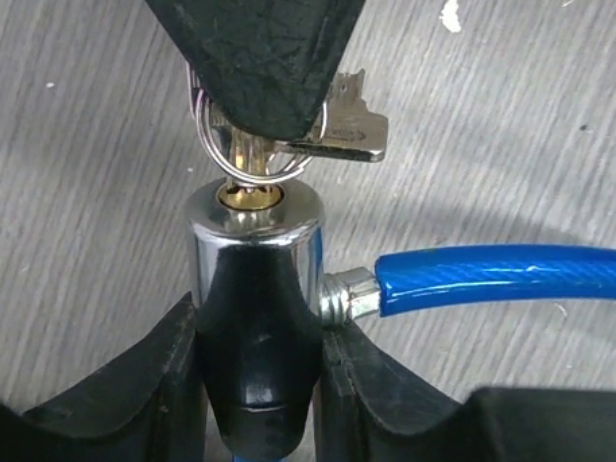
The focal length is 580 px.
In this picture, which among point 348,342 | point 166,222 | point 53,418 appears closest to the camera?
point 53,418

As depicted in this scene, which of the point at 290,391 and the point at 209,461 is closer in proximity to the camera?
the point at 290,391

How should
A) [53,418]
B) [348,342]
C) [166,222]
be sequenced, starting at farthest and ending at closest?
[166,222]
[348,342]
[53,418]

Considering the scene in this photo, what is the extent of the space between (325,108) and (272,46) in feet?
0.065

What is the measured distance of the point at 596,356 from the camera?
207 millimetres

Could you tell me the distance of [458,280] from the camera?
12.0 cm

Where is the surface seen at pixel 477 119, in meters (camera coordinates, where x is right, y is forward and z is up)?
(0.055, 0.194, 0.037)

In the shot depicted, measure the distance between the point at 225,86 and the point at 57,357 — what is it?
14.8 centimetres

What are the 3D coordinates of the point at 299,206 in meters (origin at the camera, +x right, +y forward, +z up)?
(-0.002, 0.101, 0.004)

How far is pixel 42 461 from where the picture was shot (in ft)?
0.138

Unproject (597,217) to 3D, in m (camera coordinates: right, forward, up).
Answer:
(0.096, 0.201, 0.005)

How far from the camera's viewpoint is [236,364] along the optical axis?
0.347 ft

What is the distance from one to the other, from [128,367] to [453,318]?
13.4 cm

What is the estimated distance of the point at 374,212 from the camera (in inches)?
7.71

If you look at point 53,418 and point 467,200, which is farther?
point 467,200

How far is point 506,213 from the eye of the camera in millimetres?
199

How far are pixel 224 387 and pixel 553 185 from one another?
5.49 inches

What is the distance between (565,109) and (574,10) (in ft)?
0.104

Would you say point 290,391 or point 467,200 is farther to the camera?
point 467,200

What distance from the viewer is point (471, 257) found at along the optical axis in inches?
4.81

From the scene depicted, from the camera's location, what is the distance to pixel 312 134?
9.5 cm

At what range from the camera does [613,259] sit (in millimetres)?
129

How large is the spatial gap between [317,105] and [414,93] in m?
0.113
